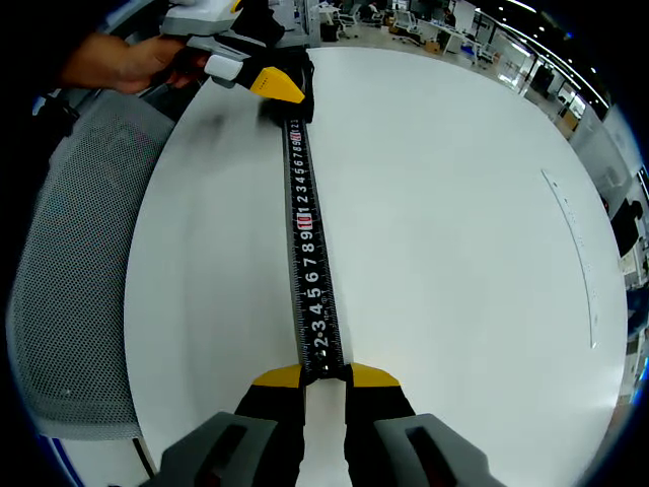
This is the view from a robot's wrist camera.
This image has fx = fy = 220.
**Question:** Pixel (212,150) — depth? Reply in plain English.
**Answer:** Roughly 189 mm.

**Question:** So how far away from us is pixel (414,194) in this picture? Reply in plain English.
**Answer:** 159 mm from the camera.

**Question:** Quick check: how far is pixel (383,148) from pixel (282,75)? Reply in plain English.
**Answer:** My estimate is 120 mm.

